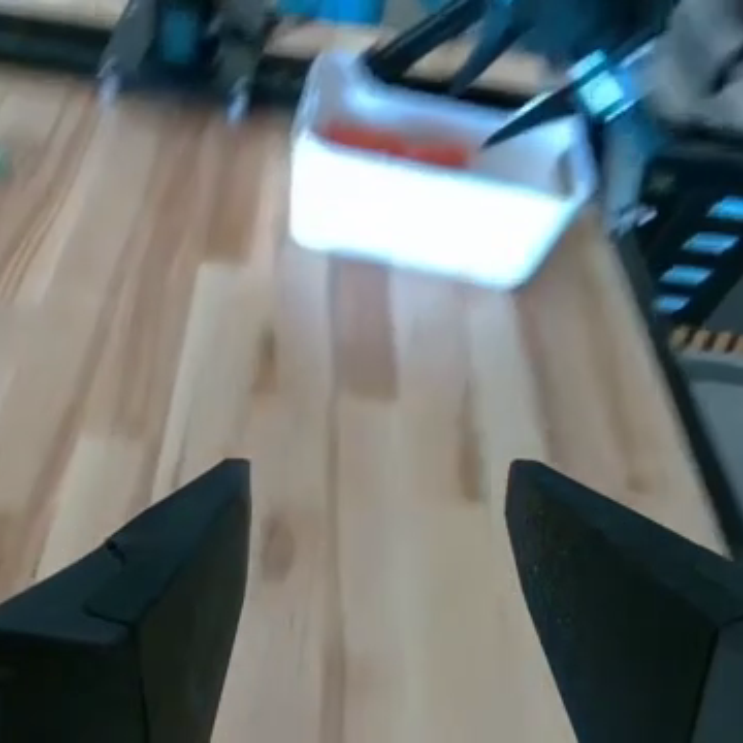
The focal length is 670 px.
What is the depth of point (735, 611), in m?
0.062
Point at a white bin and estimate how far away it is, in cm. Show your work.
Position in the image: (471, 223)
Edge pixels: (295, 140), (572, 220)
Size in the image = √((572 − 295)² + (220 − 140)²) = 288 px
Real size ≈ 18.5 cm
Depth = focal length × real size ÷ size in the image = 670 × 18.5 ÷ 288 = 43.0 cm
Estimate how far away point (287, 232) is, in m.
0.488
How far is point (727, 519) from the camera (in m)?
0.386
